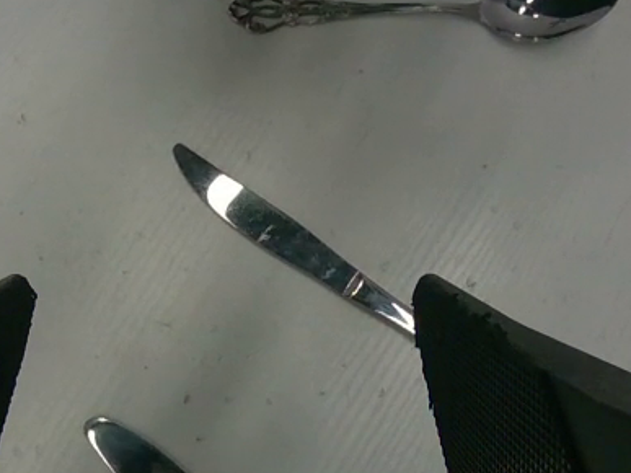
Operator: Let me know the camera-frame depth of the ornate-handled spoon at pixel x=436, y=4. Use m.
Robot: 0.286 m
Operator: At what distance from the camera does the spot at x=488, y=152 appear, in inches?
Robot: 10.9 in
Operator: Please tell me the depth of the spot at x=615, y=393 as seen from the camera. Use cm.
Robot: 8.5 cm
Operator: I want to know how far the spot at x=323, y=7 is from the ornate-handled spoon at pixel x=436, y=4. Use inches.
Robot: 2.0 in
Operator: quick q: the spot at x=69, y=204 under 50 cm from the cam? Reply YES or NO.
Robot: YES
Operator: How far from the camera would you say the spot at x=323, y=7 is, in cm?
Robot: 27.9 cm
